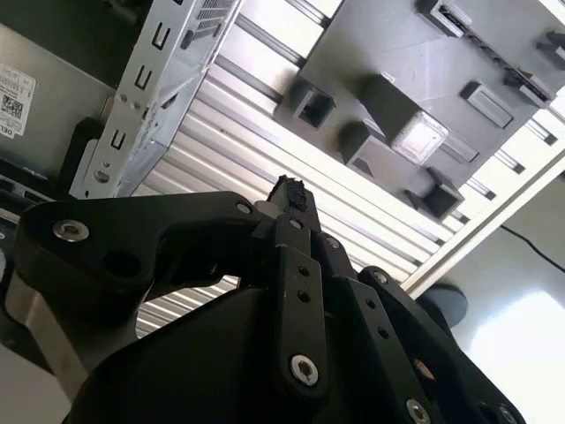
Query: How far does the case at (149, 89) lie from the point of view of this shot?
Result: Estimated at 17.4 cm.
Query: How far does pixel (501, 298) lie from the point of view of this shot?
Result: Estimated at 161.5 cm.
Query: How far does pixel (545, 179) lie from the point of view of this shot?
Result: Estimated at 38.6 cm.
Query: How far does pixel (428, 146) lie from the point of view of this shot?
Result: Estimated at 21.7 cm.
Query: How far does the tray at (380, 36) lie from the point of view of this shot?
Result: Estimated at 30.8 cm.
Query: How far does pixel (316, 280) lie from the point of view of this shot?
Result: Estimated at 9.1 cm.
